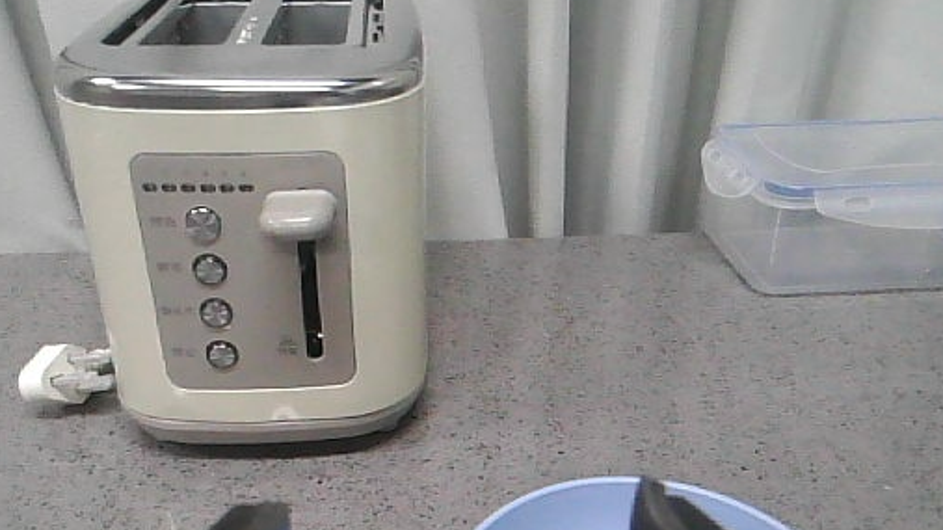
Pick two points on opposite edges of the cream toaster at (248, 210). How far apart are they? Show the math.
Physical size ≈ 14.0 cm
Edge pixels: (81, 212), (422, 209)
Size in the image = √((422 - 81)² + (212 - 209)²) = 341 px
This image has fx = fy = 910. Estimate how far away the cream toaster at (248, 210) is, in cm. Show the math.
Distance from the camera = focal length × physical size / size in the image = 910 × 14.0 / 341 = 37.4 cm
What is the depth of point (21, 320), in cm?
55.6
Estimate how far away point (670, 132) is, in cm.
66.9
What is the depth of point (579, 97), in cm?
64.6
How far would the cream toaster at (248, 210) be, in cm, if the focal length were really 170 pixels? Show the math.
Distance from the camera = focal length × physical size / size in the image = 170 × 14.0 / 341 = 7.0 cm
